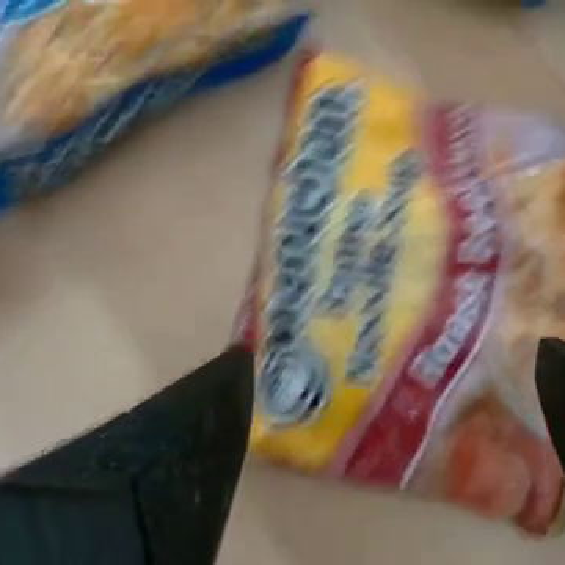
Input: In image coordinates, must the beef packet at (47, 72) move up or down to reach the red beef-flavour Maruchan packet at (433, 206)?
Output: down
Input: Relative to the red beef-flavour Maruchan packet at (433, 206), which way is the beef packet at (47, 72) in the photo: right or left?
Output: left
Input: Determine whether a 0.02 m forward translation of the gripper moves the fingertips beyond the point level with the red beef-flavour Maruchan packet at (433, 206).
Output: no
